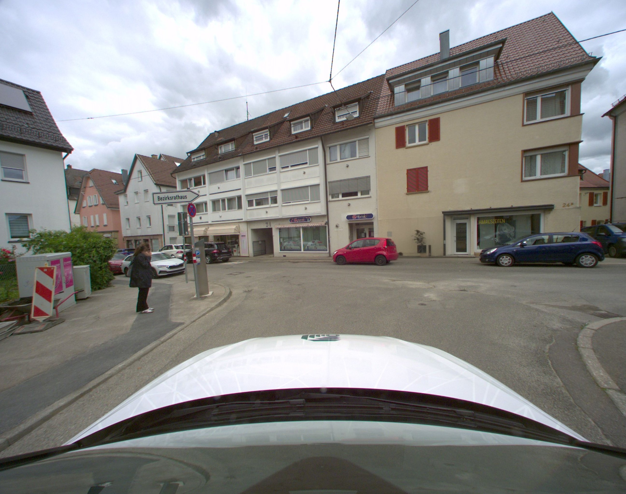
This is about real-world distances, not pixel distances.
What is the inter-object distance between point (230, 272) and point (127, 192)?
28.4 metres

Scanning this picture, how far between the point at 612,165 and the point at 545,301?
835 inches

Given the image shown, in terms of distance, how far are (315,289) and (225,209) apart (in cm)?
1841

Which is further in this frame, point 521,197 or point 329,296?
point 521,197

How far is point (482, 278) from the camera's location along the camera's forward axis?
8.17 m

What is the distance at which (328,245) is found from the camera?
18.3 meters

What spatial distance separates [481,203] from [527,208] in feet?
6.85

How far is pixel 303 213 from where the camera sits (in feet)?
61.5

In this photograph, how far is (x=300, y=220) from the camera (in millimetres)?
19121

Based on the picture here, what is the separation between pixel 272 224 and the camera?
2071 cm

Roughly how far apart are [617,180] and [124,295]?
100ft

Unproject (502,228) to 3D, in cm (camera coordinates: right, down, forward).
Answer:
(1068, -100, 1354)

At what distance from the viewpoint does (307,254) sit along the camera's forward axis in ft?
63.3

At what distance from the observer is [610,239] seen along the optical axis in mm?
11965

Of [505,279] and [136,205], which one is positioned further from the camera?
[136,205]

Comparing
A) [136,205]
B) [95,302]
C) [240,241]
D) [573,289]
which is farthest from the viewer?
[136,205]

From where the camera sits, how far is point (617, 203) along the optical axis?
16881 millimetres

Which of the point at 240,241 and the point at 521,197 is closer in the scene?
the point at 521,197

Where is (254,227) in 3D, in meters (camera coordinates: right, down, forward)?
(-5.78, -1.69, 21.68)

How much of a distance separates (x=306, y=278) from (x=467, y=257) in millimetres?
10142

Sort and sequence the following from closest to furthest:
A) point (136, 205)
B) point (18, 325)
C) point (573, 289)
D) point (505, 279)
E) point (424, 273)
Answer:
point (18, 325) < point (573, 289) < point (505, 279) < point (424, 273) < point (136, 205)

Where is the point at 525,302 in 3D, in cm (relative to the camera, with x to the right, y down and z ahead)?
(509, 137, 573)

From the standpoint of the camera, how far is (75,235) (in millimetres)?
11831
